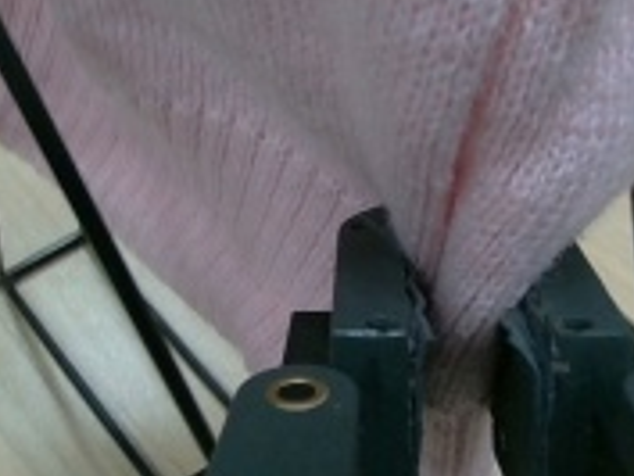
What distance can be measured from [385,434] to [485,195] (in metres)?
0.027

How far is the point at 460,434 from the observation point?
10.1cm

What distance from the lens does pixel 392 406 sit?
3.11 inches

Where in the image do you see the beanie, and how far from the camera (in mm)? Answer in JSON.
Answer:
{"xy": [342, 8], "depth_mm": 83}

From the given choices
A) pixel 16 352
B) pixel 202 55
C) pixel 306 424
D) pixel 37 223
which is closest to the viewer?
pixel 306 424

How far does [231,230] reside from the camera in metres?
0.148

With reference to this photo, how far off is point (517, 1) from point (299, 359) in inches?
1.72

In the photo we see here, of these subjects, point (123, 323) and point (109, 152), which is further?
point (123, 323)

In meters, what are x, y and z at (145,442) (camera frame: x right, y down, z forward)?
(-0.052, 0.063, 0.246)

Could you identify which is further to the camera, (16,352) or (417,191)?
(16,352)

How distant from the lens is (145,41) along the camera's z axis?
0.118 meters

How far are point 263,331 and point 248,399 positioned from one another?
9.4 cm

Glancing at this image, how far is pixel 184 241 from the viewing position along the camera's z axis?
163 mm

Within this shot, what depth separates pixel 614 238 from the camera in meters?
0.298

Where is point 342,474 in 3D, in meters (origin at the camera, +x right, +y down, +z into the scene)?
(0.002, 0.018, 0.060)

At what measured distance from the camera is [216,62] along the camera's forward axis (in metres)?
0.111

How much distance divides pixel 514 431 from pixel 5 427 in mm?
205

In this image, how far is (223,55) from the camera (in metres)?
0.108
